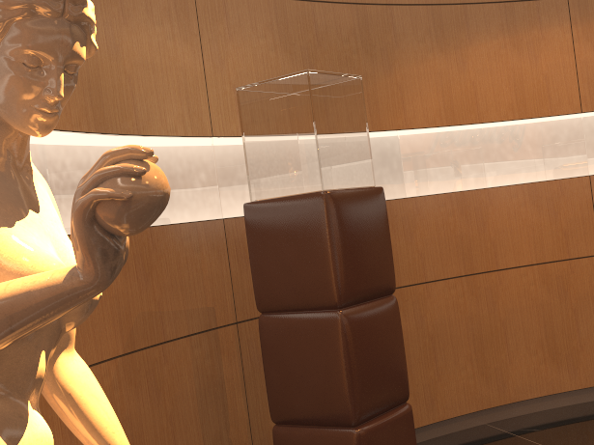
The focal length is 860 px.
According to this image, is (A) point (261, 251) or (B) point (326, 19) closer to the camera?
(A) point (261, 251)

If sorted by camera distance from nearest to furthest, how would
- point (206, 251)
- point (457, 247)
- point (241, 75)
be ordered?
point (206, 251) → point (241, 75) → point (457, 247)

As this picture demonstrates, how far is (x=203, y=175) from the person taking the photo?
4146mm

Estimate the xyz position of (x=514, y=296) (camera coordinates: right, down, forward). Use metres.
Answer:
(1.36, 0.46, 5.27)

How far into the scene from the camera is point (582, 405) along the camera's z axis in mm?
5334

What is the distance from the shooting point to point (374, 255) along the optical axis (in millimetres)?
3666

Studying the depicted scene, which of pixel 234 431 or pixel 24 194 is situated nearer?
pixel 24 194

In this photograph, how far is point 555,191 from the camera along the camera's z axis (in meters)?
5.35

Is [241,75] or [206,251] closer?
[206,251]

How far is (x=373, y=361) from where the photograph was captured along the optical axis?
358 cm

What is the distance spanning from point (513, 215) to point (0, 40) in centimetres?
440

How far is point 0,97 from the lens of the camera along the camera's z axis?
1.31 meters

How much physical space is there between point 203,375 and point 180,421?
0.25 m

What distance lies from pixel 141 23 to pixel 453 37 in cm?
213

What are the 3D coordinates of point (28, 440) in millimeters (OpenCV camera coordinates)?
(-377, 308, 1231)

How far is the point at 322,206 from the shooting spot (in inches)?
137

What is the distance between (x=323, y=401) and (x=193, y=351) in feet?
2.41

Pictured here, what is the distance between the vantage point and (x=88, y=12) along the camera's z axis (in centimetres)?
134

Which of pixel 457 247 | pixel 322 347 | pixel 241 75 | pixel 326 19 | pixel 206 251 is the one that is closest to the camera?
pixel 322 347

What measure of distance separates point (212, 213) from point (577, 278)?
252cm

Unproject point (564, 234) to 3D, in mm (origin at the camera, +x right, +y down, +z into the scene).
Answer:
(1701, 74, 5353)

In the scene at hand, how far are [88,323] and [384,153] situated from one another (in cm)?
222

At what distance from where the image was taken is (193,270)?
158 inches
